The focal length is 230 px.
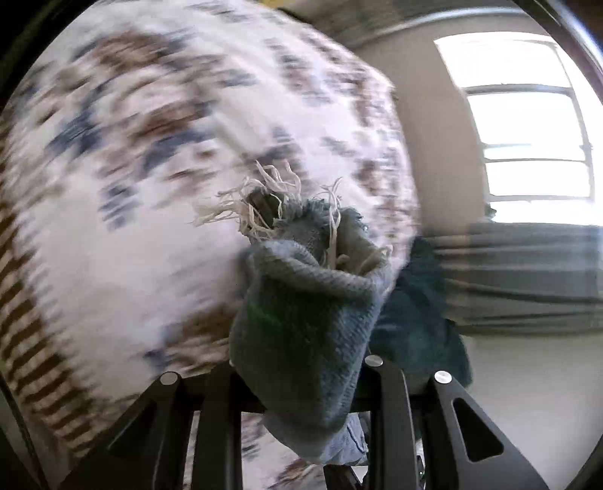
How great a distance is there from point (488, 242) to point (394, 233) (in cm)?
87.1

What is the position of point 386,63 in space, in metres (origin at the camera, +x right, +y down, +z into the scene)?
(0.652, -1.504, 1.265)

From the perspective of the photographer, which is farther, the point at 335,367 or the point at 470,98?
the point at 470,98

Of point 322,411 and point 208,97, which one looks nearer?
point 322,411

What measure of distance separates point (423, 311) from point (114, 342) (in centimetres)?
112.1

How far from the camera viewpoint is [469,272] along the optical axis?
1.420m

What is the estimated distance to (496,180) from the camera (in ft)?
4.137

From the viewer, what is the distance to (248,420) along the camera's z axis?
442 millimetres

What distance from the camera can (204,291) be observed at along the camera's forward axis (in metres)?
0.382

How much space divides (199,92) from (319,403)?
19.96 inches

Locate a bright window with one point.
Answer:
[528, 132]

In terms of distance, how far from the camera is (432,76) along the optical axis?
1.113 m

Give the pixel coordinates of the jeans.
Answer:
[301, 308]

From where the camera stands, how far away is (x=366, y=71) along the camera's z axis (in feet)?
3.118

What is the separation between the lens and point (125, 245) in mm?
275

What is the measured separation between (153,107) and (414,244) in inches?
55.09

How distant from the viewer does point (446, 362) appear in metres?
0.978

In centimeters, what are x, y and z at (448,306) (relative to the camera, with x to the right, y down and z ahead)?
(117.7, 41.3, 159.0)

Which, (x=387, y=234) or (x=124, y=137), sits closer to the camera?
(x=124, y=137)
